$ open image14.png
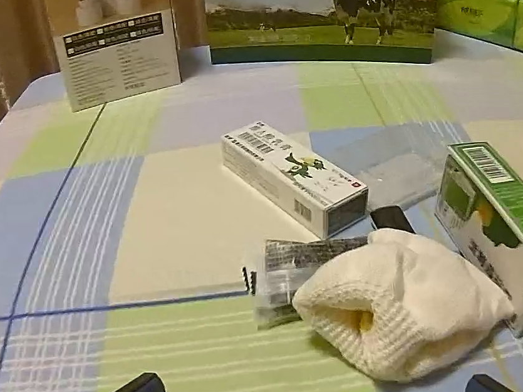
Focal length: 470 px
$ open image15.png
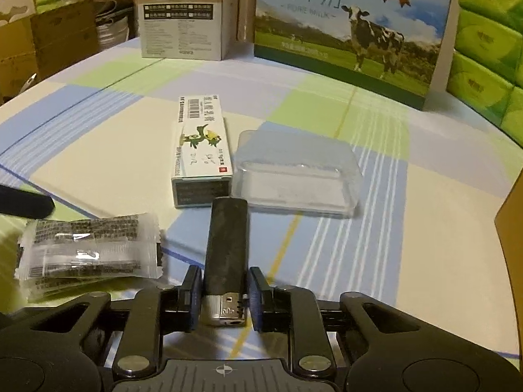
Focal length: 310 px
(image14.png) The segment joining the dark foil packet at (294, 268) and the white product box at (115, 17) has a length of 14.1 in.
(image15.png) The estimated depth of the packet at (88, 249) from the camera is 6.2 in.
